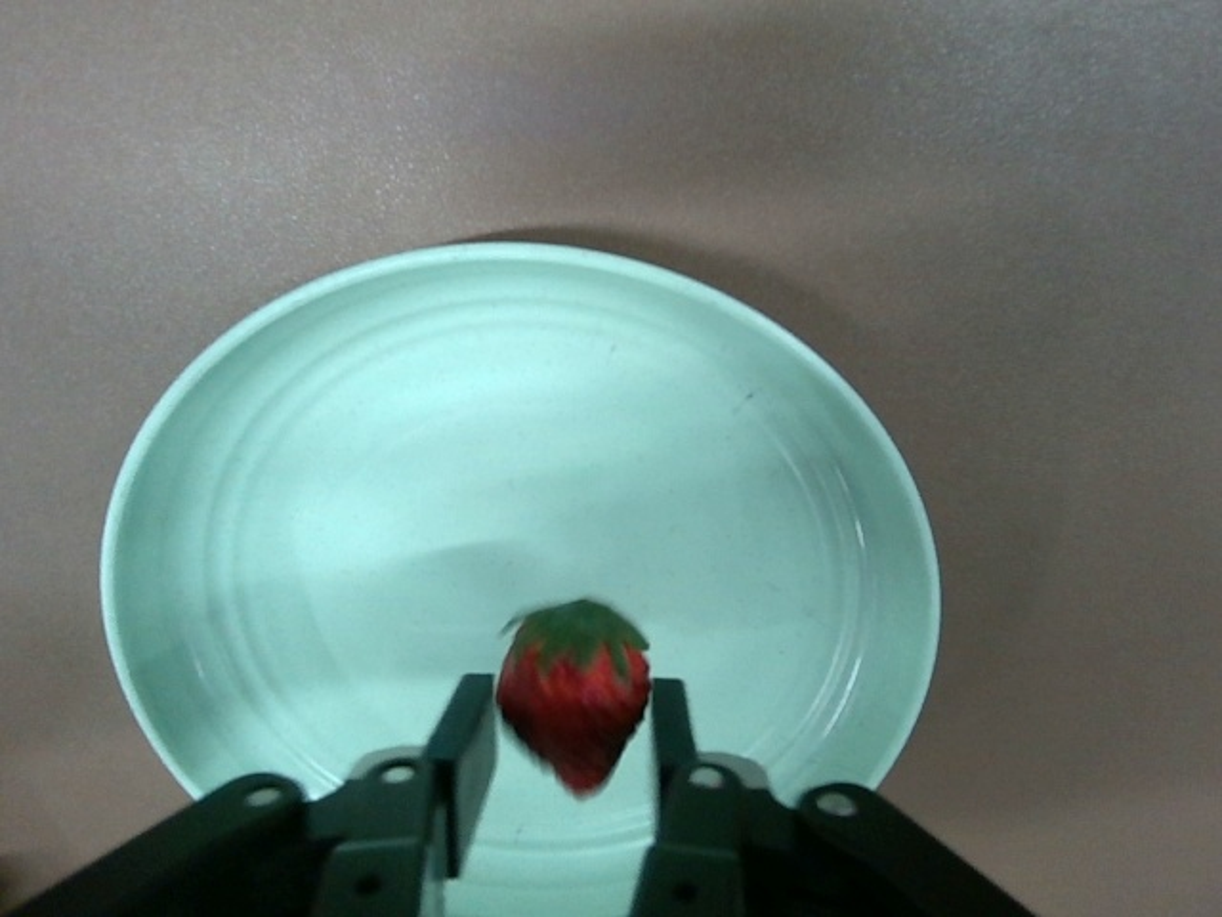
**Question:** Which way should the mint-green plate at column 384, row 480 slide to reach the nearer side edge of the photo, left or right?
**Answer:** left

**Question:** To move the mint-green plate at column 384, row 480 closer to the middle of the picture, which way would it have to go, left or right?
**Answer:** right

